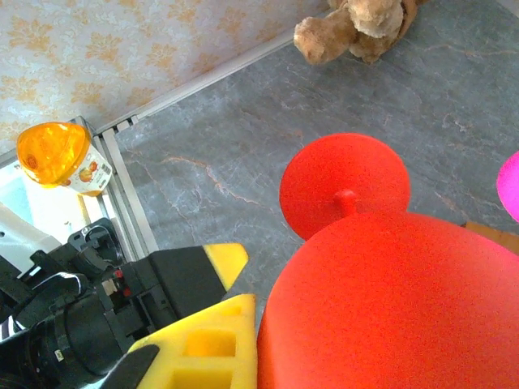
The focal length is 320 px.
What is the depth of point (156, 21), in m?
0.50
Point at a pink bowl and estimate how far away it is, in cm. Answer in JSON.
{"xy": [507, 185], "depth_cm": 25.3}
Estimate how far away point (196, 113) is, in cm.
54.4
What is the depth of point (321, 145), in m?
0.18
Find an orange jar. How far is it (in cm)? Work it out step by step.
Pixel: (58, 156)
Edge pixels: (59, 185), (71, 123)
Size in the image = sqrt((71 - 59)**2 + (185 - 123)**2) = 63 px
True size ~ 8.5 cm
Depth = focal length * true size / size in the image = 320 * 8.5 / 63 = 43.2 cm
